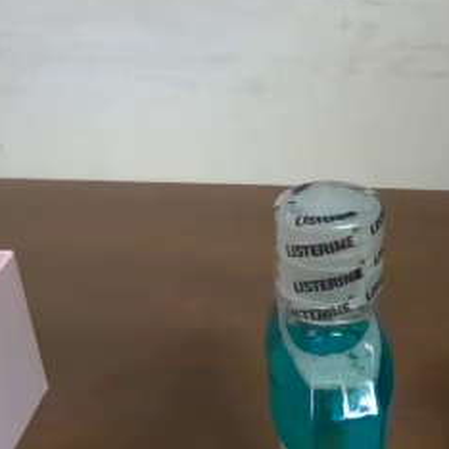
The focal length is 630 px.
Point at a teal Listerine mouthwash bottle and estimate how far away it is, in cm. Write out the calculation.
Pixel: (329, 344)
Endpoints: (271, 393), (390, 393)
Size in pixels = 390 - 271 = 119 px
Physical size ~ 3.5 cm
Distance = focal length * physical size / size in pixels = 630 * 3.5 / 119 = 18.5 cm
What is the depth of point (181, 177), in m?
0.63
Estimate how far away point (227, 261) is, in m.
0.49
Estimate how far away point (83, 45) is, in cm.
57.3
